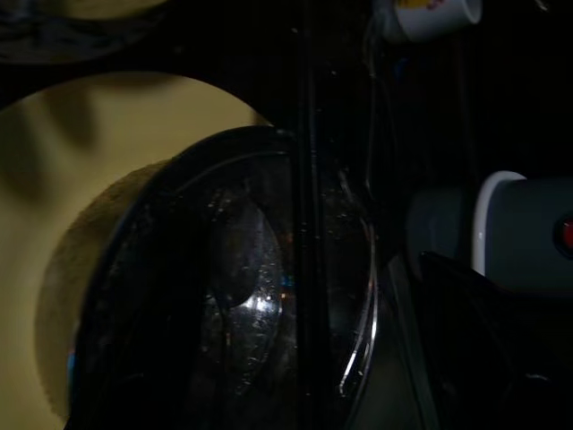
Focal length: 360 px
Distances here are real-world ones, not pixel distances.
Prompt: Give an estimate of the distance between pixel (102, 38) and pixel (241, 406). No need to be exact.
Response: 143 mm

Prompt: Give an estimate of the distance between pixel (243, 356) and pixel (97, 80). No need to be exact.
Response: 117 mm

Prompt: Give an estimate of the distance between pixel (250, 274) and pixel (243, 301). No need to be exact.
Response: 9 mm

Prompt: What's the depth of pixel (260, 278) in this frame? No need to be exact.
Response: 121 mm

